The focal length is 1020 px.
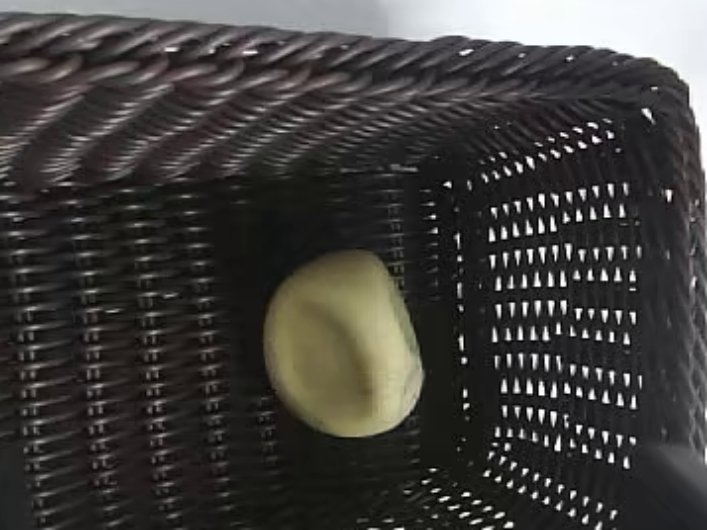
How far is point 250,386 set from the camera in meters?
0.327

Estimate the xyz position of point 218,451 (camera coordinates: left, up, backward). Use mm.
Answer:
(42, -59, -320)

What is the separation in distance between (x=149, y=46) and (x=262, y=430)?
0.160m

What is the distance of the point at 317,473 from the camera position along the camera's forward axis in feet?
0.350

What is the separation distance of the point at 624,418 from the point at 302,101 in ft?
0.508

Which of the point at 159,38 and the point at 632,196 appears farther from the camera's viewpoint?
the point at 632,196

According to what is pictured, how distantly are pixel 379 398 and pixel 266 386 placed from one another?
0.038 meters

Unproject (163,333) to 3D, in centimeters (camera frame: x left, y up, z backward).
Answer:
(5.7, -2.1, -30.8)

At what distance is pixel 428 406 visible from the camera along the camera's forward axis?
373 mm

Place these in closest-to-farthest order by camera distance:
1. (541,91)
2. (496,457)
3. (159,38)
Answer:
(159,38), (541,91), (496,457)

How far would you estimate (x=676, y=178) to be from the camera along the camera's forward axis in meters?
0.304

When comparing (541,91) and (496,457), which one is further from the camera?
(496,457)

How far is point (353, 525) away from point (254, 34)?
0.142 metres

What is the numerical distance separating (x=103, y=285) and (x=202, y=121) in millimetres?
72

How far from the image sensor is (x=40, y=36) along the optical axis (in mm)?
191

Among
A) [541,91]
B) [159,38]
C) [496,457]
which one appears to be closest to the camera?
[159,38]

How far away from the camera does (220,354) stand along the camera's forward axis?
12.60 inches

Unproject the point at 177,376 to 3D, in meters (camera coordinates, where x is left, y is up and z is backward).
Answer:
(0.054, -0.034, -0.311)

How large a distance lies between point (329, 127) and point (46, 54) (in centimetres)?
9.8

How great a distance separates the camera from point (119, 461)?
300 mm

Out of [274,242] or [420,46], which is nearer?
[420,46]

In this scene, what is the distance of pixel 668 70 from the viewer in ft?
0.998

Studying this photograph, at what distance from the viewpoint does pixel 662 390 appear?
0.313 meters
